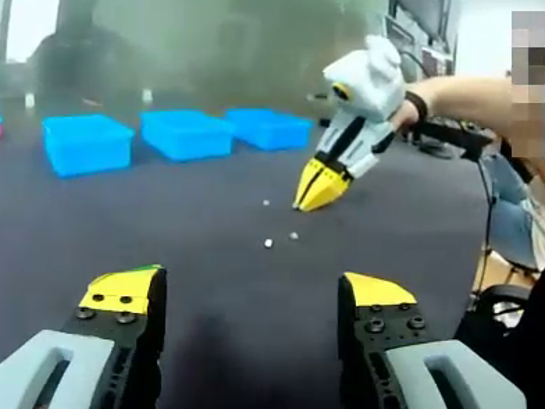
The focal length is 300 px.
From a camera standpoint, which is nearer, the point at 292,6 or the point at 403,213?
the point at 403,213

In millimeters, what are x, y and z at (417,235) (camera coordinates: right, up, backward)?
(164, -41, -306)

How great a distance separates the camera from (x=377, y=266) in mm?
248

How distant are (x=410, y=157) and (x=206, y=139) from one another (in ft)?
1.618

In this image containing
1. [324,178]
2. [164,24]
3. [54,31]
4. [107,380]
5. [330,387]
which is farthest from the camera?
[164,24]

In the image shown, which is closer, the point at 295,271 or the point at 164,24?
the point at 295,271

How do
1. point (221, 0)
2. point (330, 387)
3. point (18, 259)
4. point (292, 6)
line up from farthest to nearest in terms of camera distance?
point (292, 6) > point (221, 0) > point (18, 259) > point (330, 387)

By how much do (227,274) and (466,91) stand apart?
0.344 meters

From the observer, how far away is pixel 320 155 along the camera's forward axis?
350mm

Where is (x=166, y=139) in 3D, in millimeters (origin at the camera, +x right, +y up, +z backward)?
(-169, 99, -439)

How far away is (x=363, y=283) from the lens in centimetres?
10.2

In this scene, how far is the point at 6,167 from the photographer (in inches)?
11.48

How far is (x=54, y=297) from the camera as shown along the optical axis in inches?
5.95

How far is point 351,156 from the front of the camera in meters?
0.312

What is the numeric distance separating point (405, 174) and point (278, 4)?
66.2 cm

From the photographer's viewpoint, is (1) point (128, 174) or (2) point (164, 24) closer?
(1) point (128, 174)

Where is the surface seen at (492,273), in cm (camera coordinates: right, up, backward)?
(121.1, -44.6, -127.1)

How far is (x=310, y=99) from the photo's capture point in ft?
3.453

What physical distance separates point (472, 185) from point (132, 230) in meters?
0.595

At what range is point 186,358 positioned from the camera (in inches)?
5.63

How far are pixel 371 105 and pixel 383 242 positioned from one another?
142 millimetres

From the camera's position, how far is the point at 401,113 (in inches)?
11.67

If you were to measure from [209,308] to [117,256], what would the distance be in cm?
8.8
